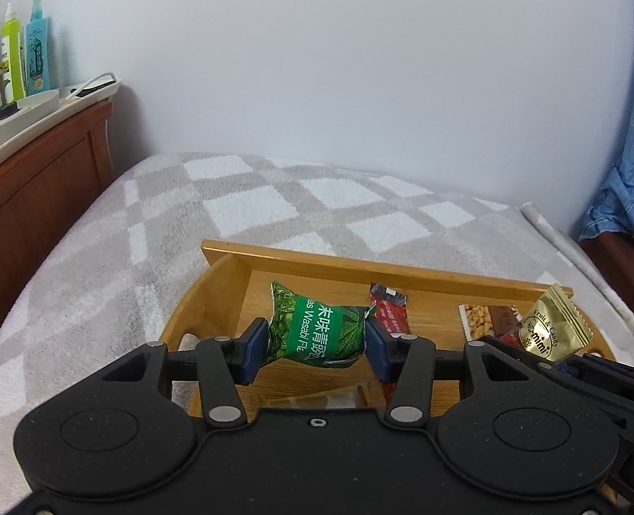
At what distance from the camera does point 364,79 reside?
15.91 inches

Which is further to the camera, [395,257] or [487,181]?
[487,181]

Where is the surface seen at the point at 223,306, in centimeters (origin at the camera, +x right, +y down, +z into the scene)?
(-6.4, 3.4, 20.6)

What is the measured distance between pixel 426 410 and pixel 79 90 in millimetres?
536

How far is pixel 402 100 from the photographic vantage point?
42.0cm

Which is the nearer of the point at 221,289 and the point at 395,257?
the point at 221,289

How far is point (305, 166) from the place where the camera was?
45.8 centimetres

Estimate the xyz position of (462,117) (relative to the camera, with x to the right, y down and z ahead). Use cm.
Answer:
(23.7, -22.6, 42.7)

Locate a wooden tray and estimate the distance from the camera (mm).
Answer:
(402, 274), 245 mm

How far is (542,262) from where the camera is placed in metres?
0.35

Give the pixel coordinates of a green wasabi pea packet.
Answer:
(318, 334)

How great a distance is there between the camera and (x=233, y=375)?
9.7 cm

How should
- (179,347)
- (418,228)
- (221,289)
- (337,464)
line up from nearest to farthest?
(337,464) → (179,347) → (221,289) → (418,228)

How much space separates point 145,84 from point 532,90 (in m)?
0.66

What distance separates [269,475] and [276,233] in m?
0.27

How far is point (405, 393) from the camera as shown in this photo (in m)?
0.07

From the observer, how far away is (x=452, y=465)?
4.4 cm

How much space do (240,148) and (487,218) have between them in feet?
1.36

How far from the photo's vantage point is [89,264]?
0.25m
